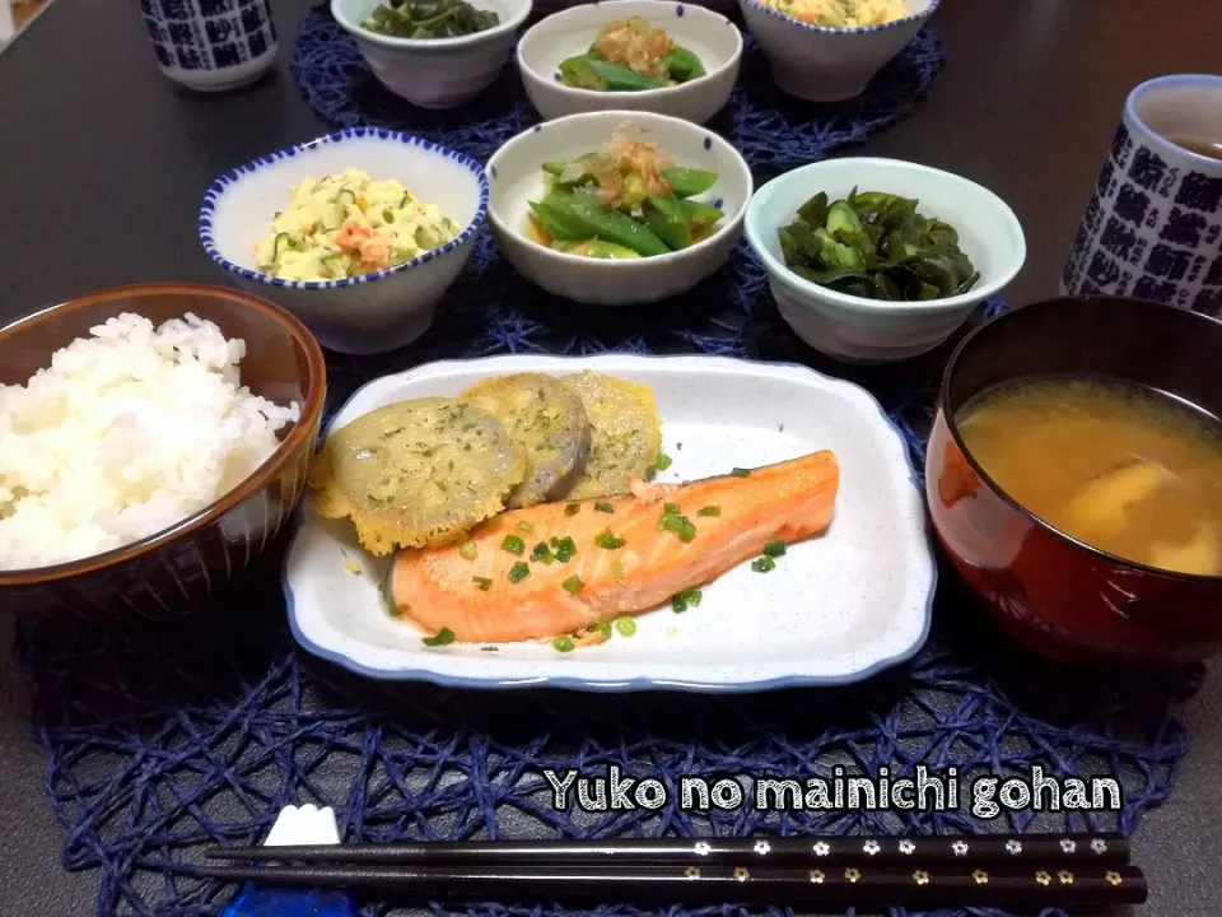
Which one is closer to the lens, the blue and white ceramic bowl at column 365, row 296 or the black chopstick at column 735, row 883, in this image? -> the black chopstick
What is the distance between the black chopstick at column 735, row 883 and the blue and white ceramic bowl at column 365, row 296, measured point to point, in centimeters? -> about 22.4 cm
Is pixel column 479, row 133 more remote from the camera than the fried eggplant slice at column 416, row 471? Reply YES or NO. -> YES
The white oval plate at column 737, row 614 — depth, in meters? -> about 0.372 m
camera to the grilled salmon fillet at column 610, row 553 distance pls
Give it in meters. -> about 0.367 m
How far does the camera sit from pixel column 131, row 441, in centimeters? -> about 34.3 cm
